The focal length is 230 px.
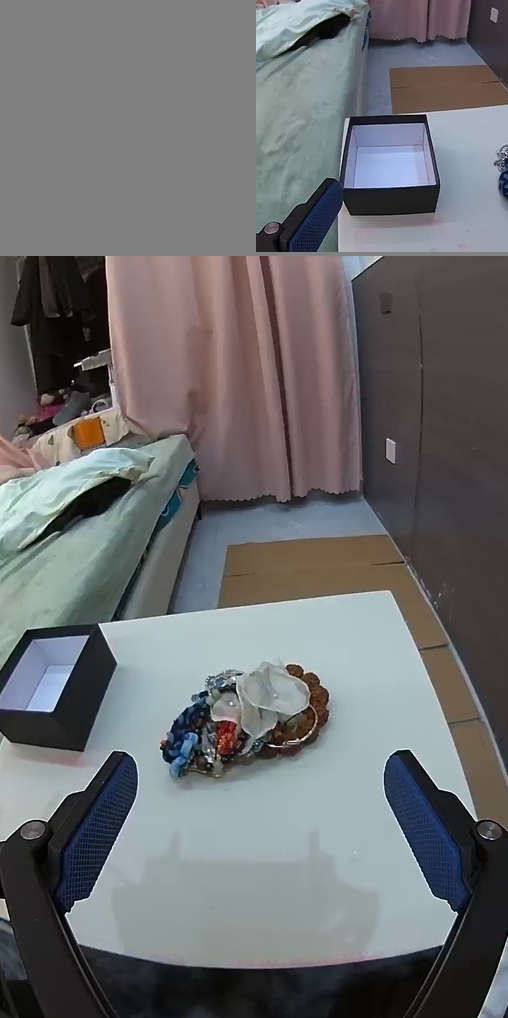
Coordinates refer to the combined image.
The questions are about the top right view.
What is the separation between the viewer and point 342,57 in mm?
615

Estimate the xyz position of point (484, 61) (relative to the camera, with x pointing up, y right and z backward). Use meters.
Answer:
(0.461, 0.712, -1.435)

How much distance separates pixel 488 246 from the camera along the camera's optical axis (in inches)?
8.10

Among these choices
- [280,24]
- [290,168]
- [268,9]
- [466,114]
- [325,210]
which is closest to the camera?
[325,210]

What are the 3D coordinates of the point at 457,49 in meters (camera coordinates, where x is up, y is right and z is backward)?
(0.598, 0.573, -1.610)

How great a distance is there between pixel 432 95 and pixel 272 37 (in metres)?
0.849

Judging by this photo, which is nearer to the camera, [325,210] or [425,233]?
[325,210]

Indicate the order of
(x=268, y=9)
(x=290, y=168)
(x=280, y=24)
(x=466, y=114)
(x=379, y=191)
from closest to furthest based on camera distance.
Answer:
(x=379, y=191) < (x=290, y=168) < (x=466, y=114) < (x=280, y=24) < (x=268, y=9)

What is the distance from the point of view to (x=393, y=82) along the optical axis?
1.305 m

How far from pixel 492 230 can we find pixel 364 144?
21.0 cm

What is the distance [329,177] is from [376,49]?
152.5cm

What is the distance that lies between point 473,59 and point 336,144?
4.685 feet

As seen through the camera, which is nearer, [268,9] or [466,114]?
[466,114]

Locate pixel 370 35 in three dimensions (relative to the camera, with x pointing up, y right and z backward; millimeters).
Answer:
(682, -109, -1633)

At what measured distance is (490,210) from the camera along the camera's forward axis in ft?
0.785

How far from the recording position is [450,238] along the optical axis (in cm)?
22.2

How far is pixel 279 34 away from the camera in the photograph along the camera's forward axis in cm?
63.3

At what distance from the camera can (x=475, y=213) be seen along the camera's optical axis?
24.0 cm

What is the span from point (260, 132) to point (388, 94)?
2.926 ft

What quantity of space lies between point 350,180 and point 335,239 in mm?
75

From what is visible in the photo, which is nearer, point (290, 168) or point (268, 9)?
point (290, 168)

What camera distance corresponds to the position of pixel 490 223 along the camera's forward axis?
226 mm

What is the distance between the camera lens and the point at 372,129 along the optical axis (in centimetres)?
31.1
